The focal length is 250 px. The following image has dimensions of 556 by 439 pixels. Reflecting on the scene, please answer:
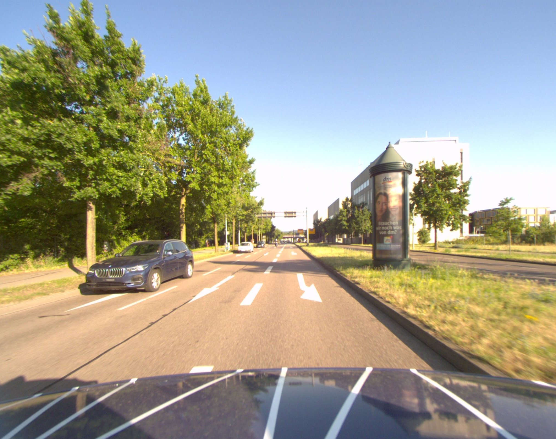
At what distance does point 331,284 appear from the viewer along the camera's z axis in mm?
8720

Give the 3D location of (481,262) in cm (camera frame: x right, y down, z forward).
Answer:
(1456, 308, 1719)

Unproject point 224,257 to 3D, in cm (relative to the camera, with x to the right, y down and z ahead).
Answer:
(-534, 393, 2508)

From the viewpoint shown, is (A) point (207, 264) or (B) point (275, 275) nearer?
(B) point (275, 275)

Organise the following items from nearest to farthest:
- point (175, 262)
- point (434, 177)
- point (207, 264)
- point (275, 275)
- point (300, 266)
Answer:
1. point (175, 262)
2. point (275, 275)
3. point (300, 266)
4. point (207, 264)
5. point (434, 177)

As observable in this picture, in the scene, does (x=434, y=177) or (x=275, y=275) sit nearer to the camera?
(x=275, y=275)

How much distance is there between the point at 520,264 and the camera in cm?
1552

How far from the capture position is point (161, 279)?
8.71m

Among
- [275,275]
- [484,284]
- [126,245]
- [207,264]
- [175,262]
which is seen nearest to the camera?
[484,284]

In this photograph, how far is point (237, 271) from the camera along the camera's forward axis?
13.6 m

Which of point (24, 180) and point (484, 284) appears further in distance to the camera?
point (24, 180)

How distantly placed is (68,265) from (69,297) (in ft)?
31.6

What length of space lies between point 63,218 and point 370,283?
1776 centimetres

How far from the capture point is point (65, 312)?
6569 millimetres

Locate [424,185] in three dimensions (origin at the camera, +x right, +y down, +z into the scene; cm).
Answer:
(1687, -376, 2869)

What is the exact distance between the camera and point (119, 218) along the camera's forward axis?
19555 millimetres

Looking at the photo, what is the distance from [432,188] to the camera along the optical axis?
28390mm

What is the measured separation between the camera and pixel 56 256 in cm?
1528

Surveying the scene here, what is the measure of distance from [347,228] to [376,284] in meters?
61.1

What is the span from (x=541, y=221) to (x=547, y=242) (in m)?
13.1

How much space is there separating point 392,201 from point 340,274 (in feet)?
11.6

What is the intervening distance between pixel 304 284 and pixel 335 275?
5.68 feet

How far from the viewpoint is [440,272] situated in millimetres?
9014
